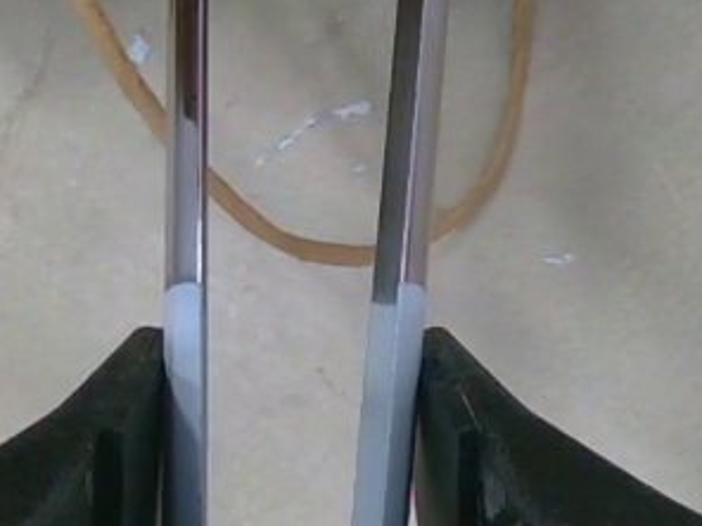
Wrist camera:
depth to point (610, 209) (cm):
21.8
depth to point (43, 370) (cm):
26.1
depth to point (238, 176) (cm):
23.8
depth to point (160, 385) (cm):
12.5
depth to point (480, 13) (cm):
21.7
